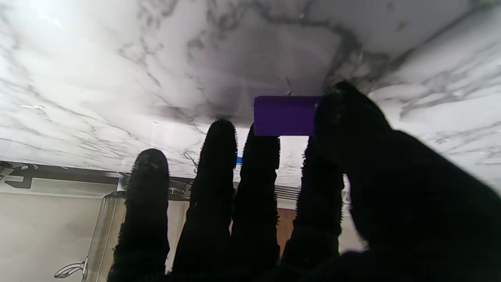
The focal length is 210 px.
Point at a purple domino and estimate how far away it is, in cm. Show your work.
Pixel: (283, 115)
Opposite edges: (286, 96), (286, 135)
Span in pixels = 135 - 96 = 39 px
Actual span ~ 1.9 cm
Depth = focal length * actual span / span in pixels = 210 * 1.9 / 39 = 10.2 cm
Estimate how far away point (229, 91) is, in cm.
9.5
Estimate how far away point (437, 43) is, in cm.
6.0
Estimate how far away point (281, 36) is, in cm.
6.2
